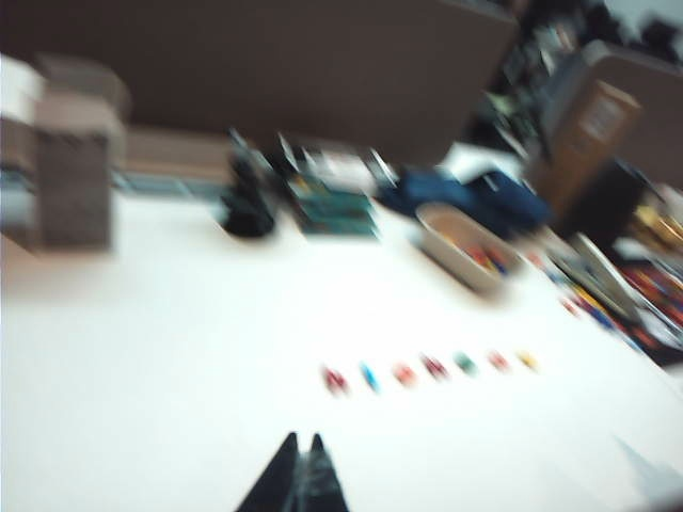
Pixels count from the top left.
The spot at pixel (192, 324) sits fifty-two centimetres from the camera.
From the spot at pixel (321, 113) to the spot at pixel (249, 377) it is fifty centimetres.
The spot at pixel (249, 377) sits forty-nine centimetres from the camera.
The nearer to the camera, of the spot at pixel (266, 61) and the spot at pixel (170, 273), is the spot at pixel (170, 273).
The distance separating the spot at pixel (64, 173) and the spot at pixel (266, 61) is roughly thirty-seven centimetres.
Measured in 3D, the distance from the spot at pixel (375, 273) to the spot at pixel (192, 324) is twenty-seven centimetres.
Looking through the camera, the spot at pixel (64, 173) is about forty-eight centimetres away.
From where the picture was taken, the spot at pixel (321, 113) is about eighty-three centimetres away.
